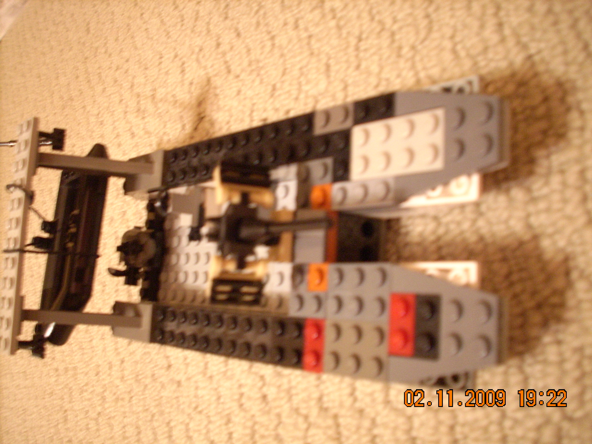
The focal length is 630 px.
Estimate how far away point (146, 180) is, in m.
0.27
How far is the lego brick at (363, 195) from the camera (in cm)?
18.4
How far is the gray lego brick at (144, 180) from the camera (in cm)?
27.7
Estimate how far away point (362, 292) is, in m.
0.18
